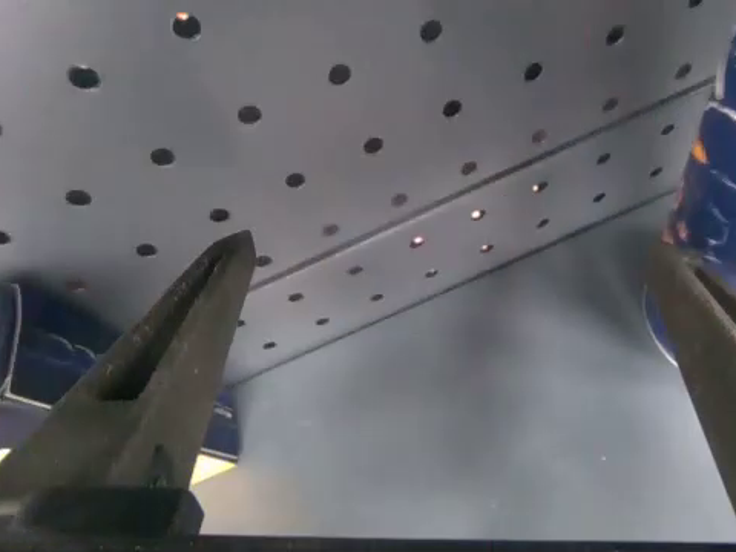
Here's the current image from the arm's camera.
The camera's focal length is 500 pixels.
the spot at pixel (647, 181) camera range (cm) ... 18.7
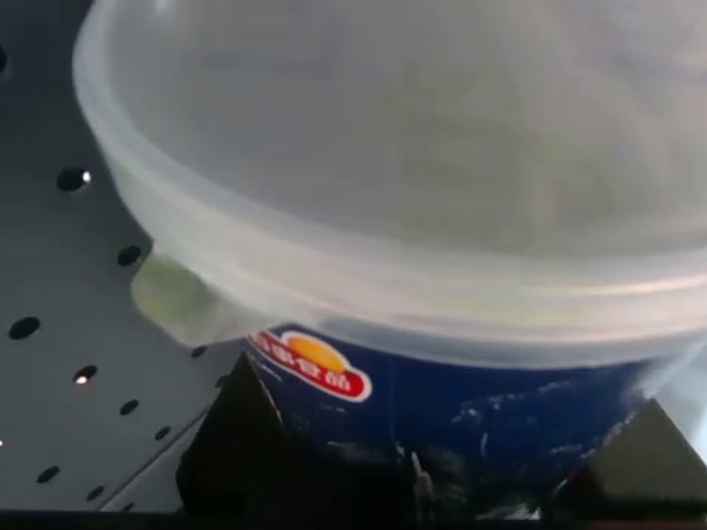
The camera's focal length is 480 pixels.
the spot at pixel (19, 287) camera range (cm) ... 9.7
